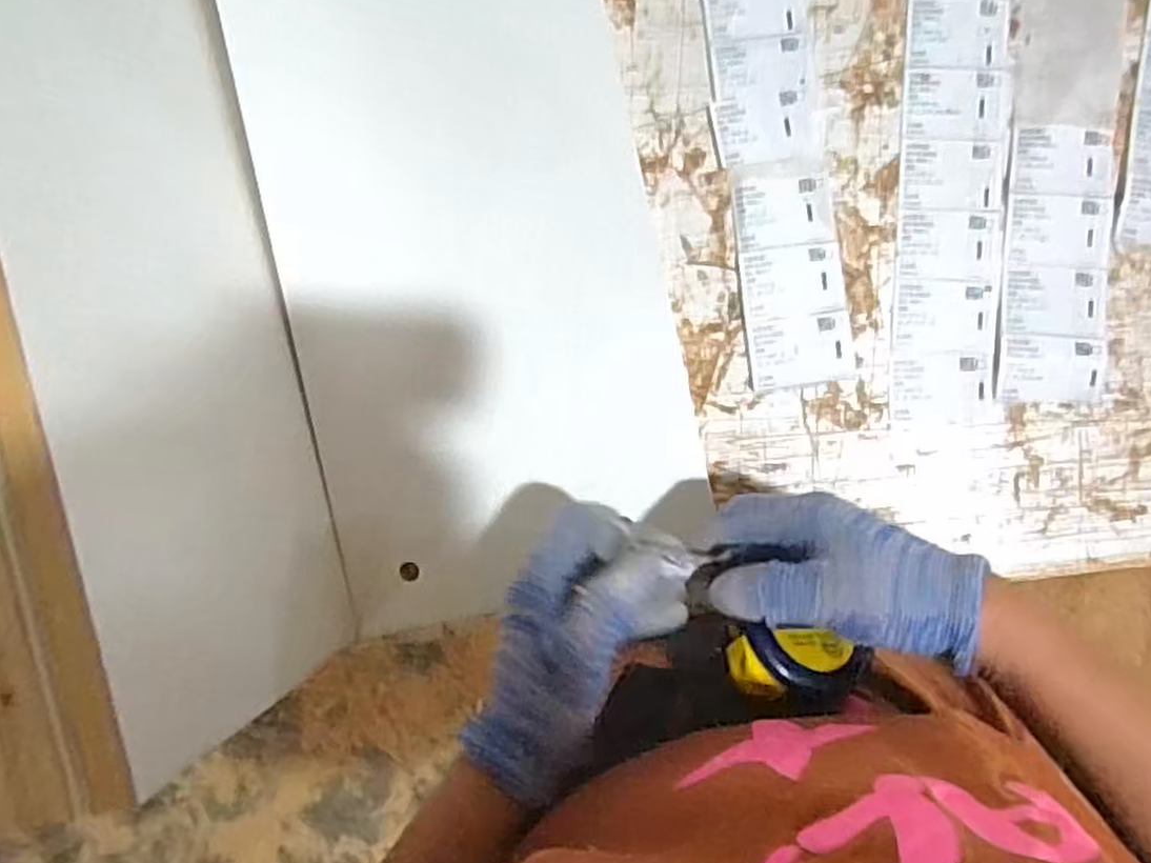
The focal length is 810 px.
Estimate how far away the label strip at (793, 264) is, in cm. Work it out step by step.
Endpoints: (775, 164), (804, 388)
Real span ≈ 13.0 cm
Span in the image = √((804 - 775)² + (388 - 164)²) = 226 px
Distance from the camera = focal length × real span / span in the image = 810 × 13.0 / 226 = 46.6 cm
